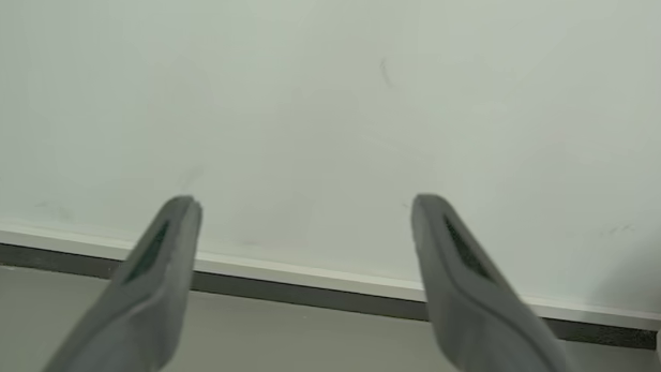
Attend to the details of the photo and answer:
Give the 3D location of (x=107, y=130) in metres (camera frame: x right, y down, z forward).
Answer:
(-0.251, -0.062, 0.567)

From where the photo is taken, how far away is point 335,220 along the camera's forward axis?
66.9 cm

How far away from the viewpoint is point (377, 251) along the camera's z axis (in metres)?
0.71

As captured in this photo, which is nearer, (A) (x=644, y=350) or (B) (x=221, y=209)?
(B) (x=221, y=209)

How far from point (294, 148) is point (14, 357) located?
0.39 meters

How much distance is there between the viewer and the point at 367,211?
66.3 cm

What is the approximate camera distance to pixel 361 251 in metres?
0.70

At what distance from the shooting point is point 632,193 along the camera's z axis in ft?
2.21

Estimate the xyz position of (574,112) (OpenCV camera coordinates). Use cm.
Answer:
(27.0, -8.3, 59.9)

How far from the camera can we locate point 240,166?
60.8 centimetres

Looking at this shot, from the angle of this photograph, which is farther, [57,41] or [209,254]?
[209,254]

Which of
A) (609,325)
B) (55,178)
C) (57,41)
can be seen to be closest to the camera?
(57,41)

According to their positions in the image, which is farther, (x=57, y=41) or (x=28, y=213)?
(x=28, y=213)

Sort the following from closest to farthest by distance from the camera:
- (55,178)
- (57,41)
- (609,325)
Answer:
(57,41) → (55,178) → (609,325)

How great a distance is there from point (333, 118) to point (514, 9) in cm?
21.5

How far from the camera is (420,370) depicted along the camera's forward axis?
70.8 cm

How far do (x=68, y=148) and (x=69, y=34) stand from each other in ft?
0.46

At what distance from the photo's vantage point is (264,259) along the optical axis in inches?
27.61

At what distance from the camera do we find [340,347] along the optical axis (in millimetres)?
709

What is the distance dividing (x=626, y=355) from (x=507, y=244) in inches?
10.60

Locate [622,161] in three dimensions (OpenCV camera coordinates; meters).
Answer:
(0.344, -0.030, 0.644)

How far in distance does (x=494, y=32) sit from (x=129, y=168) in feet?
1.41

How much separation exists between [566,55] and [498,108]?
8.7 cm
